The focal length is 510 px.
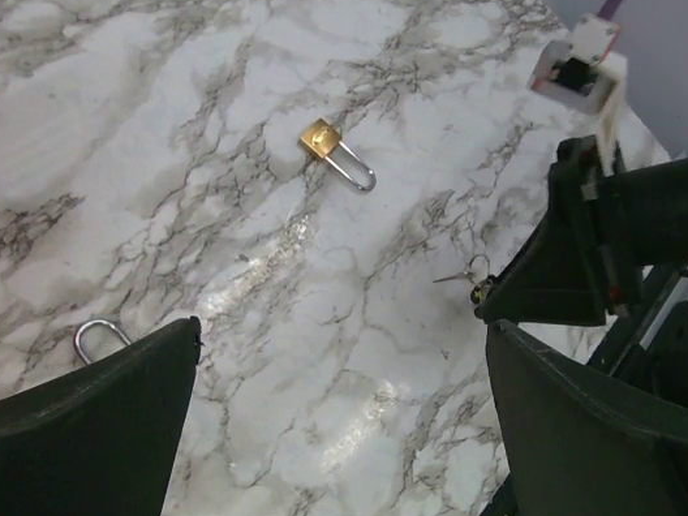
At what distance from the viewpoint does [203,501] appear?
334 mm

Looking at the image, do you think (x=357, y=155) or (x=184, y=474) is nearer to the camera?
(x=184, y=474)

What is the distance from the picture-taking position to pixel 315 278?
40.5 centimetres

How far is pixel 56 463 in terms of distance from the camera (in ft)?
0.270

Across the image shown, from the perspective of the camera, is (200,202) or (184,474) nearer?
(184,474)

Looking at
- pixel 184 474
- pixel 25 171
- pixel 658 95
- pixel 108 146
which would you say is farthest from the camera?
pixel 658 95

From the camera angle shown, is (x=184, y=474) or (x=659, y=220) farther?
(x=184, y=474)

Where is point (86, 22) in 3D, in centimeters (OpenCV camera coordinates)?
(-19.9, -18.2, 40.3)

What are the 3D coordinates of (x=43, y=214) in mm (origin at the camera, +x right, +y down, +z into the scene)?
(-204, -30, 352)

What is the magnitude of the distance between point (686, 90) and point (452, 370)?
462mm

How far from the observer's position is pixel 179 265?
0.373 metres

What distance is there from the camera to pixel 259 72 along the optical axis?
443 mm

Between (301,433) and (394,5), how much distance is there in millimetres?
419

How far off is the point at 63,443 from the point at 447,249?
399mm

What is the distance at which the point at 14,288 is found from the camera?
334 millimetres

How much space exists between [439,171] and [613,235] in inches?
9.02

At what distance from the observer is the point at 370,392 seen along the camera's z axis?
15.47 inches

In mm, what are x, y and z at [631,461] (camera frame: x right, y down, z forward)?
(39, 28, 67)

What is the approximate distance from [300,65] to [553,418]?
42.3 cm

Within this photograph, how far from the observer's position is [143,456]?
0.113m

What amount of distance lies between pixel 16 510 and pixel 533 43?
635 millimetres

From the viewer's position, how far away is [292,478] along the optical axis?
356 millimetres

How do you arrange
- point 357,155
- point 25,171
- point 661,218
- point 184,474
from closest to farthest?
point 661,218, point 184,474, point 25,171, point 357,155
